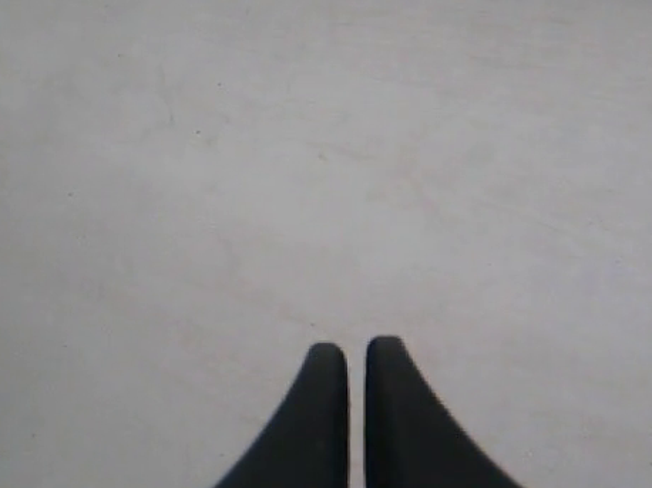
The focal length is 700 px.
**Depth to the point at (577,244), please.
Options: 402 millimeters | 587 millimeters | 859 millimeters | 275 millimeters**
275 millimeters

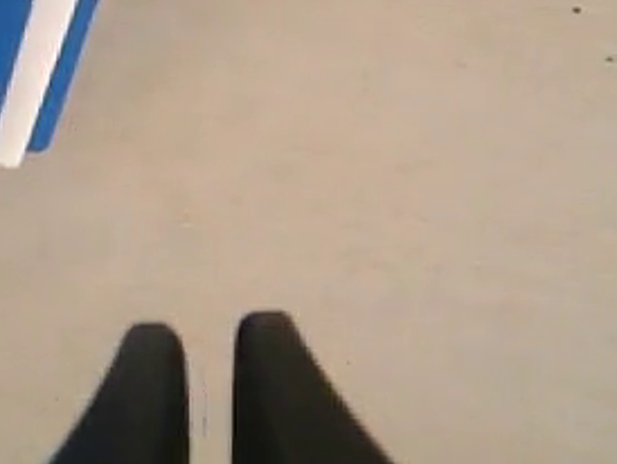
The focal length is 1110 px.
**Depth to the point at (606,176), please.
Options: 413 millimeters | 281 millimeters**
281 millimeters

